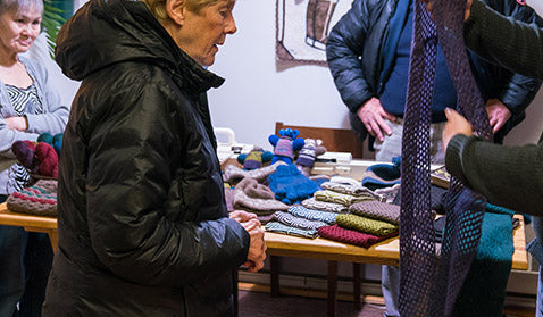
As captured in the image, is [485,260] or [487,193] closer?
[487,193]

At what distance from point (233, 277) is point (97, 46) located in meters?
0.69

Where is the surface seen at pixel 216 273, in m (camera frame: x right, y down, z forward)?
(-0.11, 0.24, 1.60)

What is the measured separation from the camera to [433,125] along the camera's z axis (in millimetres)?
3248

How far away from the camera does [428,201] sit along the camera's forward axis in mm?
1797

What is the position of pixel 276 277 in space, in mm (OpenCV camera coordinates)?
(29, 614, 3937)

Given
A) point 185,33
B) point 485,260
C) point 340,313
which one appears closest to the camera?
point 185,33

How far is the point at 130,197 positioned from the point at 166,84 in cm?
23

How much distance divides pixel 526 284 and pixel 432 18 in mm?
2467

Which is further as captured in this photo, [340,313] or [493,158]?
[340,313]

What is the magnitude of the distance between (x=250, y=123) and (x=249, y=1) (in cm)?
66

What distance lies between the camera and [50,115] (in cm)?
306

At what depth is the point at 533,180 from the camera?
1267 millimetres

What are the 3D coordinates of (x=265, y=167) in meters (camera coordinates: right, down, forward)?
(-0.02, 0.03, 2.71)

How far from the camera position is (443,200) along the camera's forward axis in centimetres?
220

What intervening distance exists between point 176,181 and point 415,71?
0.62 metres

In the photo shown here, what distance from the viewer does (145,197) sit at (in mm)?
1435

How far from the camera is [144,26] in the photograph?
1496 mm

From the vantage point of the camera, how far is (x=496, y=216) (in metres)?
2.34

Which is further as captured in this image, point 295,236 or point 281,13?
point 281,13

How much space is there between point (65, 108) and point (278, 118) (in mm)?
1301

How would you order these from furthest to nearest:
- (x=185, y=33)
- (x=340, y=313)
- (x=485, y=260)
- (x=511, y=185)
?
1. (x=340, y=313)
2. (x=485, y=260)
3. (x=185, y=33)
4. (x=511, y=185)

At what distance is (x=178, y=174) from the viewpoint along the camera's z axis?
1.54 meters
